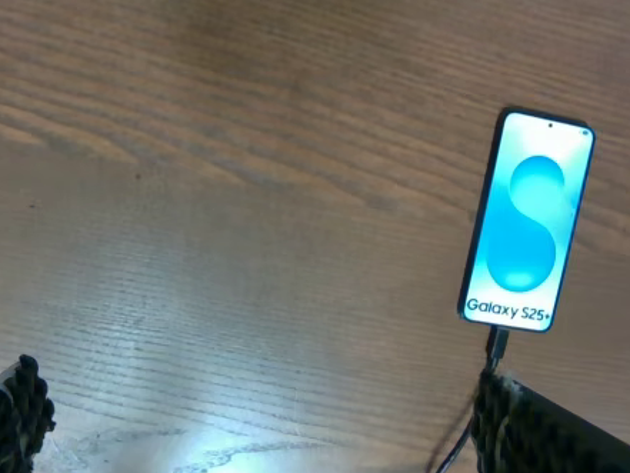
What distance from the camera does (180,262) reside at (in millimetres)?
312

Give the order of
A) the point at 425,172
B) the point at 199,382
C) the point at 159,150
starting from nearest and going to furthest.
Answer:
the point at 159,150 < the point at 199,382 < the point at 425,172

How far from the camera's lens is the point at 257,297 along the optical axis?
327 mm

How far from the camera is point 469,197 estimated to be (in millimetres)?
356

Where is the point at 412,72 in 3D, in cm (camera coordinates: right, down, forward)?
(6.8, -11.6, 33.7)

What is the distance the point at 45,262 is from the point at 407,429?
291 millimetres

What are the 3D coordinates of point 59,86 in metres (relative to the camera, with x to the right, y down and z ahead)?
(-0.166, -0.097, 0.284)

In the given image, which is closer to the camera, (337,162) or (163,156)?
(163,156)

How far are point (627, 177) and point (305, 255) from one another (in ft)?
0.85

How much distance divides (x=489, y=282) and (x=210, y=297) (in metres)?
0.20

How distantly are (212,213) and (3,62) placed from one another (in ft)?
0.54

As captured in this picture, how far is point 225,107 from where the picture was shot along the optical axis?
1.015ft

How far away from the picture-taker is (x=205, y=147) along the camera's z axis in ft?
1.01

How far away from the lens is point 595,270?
1.268 ft

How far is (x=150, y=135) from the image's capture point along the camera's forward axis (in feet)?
0.98

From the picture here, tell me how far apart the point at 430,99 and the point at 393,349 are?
0.604ft

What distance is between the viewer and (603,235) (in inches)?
15.16

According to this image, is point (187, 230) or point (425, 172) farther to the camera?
point (425, 172)

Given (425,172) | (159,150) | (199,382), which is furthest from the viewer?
(425,172)

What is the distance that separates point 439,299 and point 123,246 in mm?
232

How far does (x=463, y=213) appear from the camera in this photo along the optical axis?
1.170 feet

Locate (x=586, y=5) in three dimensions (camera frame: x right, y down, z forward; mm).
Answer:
(198, -170, 363)

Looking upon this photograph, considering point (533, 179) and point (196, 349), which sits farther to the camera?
point (533, 179)
